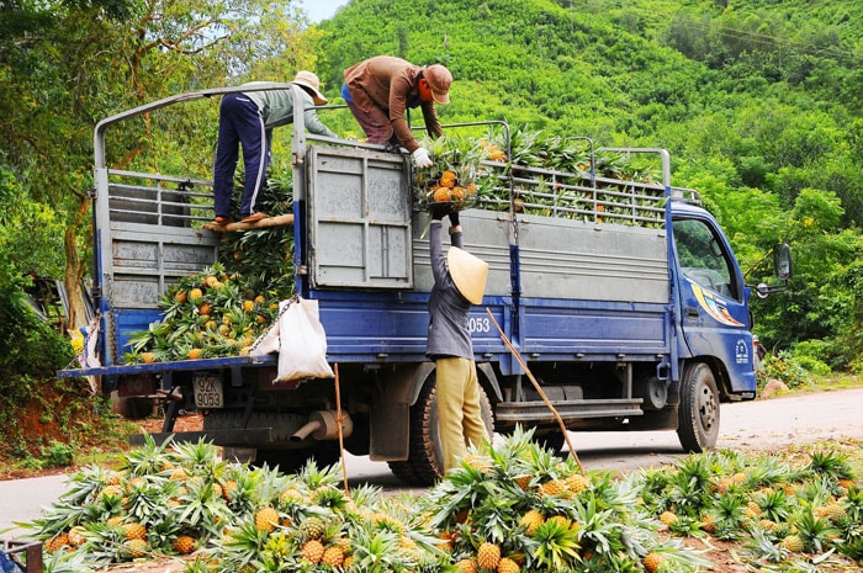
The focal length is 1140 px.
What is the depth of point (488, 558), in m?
4.625
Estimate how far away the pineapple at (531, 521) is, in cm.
467.6
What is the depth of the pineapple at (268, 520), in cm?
467.6
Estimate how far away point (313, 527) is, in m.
4.559
